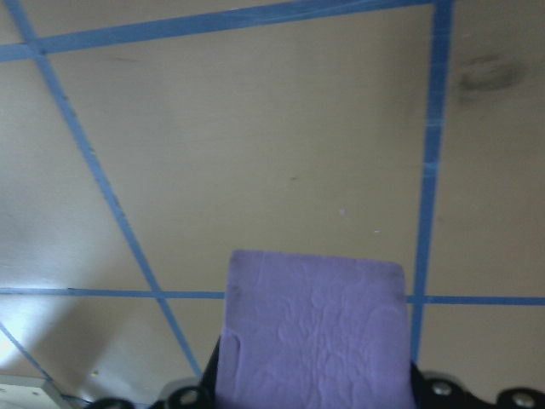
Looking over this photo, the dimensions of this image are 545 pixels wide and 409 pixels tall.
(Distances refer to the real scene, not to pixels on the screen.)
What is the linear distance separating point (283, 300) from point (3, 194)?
0.317 meters

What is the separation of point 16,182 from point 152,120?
0.146m

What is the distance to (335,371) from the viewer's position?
0.107m

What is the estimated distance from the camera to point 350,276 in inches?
4.88

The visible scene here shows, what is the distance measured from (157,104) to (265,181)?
0.089 metres

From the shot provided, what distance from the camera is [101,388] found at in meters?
0.542

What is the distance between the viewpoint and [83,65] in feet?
0.815

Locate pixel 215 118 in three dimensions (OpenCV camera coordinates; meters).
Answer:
(-0.039, -0.056, 0.258)

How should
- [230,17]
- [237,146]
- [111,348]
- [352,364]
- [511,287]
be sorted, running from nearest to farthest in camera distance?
[352,364] → [230,17] → [237,146] → [511,287] → [111,348]

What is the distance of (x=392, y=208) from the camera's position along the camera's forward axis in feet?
0.925

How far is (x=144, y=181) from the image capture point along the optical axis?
30.1 centimetres

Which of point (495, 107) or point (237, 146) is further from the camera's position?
point (237, 146)

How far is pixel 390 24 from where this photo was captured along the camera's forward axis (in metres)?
0.208

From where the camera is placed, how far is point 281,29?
218 mm

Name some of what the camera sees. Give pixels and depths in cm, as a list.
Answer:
- purple block (311,332): 11.3 cm

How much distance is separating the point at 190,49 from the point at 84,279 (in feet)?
0.877

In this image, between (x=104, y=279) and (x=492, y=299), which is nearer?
(x=492, y=299)

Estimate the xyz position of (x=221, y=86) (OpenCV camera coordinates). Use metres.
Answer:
(-0.033, -0.073, 0.244)
